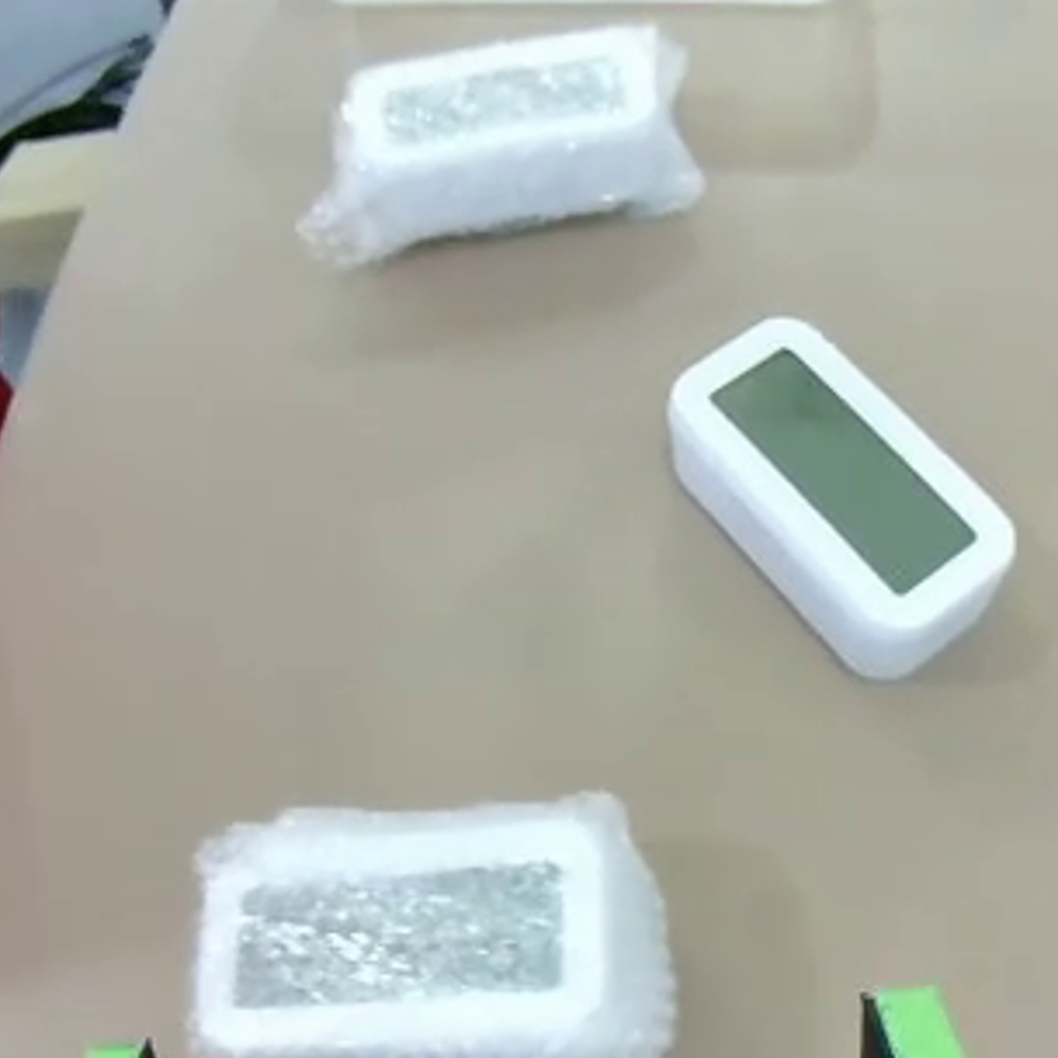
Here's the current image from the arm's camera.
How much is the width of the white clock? 79 mm.
